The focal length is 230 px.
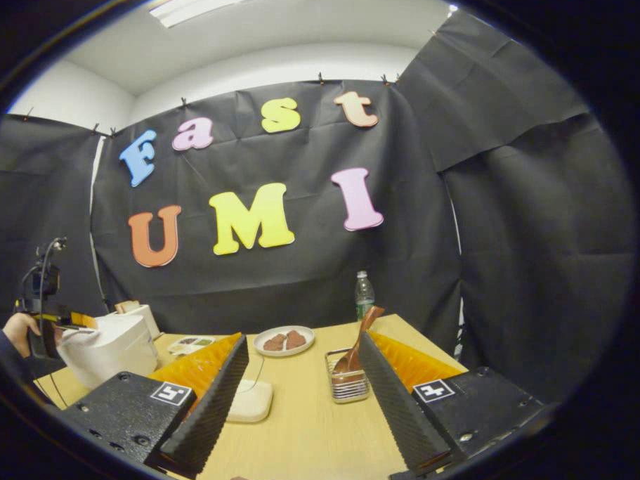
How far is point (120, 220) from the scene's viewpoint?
2.540ft

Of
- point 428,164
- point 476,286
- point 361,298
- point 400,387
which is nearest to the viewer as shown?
point 400,387

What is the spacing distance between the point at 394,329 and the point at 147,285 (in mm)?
1026

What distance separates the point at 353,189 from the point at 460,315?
84.5cm

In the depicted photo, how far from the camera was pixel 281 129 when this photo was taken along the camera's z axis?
0.957m

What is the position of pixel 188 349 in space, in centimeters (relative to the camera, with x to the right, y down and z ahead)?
(-43.5, 42.0, 58.2)

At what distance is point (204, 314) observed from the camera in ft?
2.742

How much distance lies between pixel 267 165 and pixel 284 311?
0.722m

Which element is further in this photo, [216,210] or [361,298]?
[216,210]

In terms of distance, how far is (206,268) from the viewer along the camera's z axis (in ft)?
2.842

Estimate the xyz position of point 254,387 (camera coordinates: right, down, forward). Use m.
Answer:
(-0.138, 0.374, 0.388)

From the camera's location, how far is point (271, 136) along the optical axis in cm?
95.3

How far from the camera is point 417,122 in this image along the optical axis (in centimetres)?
95.9

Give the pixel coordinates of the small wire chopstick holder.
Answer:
(345,384)

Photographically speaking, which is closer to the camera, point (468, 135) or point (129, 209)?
point (468, 135)

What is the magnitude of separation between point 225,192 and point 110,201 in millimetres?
651

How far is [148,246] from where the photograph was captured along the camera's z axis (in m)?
0.812

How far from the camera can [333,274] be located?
0.893 metres
